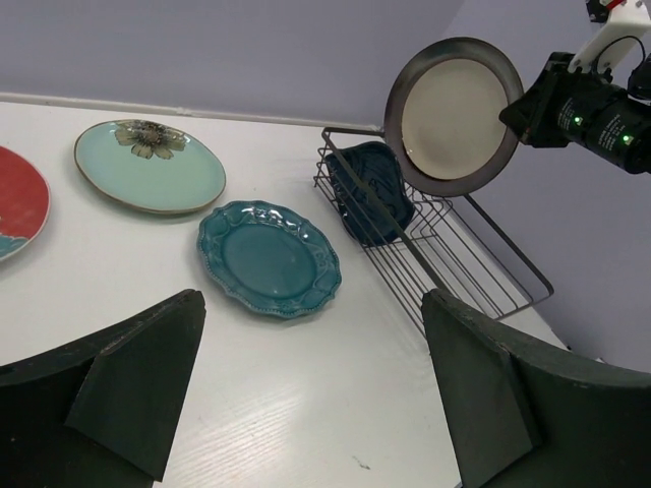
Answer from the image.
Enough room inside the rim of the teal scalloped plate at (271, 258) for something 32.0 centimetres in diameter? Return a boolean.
false
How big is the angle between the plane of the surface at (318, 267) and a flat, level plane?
24 deg
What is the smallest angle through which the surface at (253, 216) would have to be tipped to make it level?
26 deg
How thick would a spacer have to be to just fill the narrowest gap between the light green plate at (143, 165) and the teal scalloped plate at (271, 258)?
1.9 centimetres
